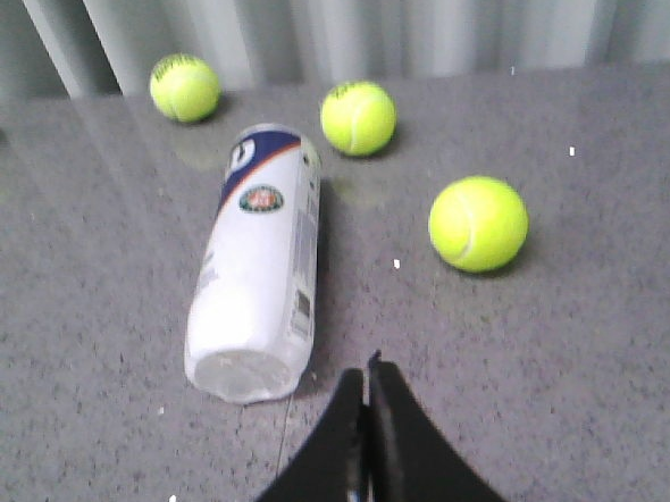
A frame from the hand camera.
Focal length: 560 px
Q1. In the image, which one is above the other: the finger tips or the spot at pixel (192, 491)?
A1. The finger tips appear above the spot at pixel (192, 491) in the image.

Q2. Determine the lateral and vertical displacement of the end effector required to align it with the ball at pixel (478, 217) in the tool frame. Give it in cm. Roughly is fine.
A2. It's 7 cm to the right and 3 cm down in the gripper's frame.

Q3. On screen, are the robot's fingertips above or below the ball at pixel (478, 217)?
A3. The robot's fingertips appear below the ball at pixel (478, 217) in the photo.

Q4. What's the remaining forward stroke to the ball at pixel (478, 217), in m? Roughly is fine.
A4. Looks like 0.25 m.

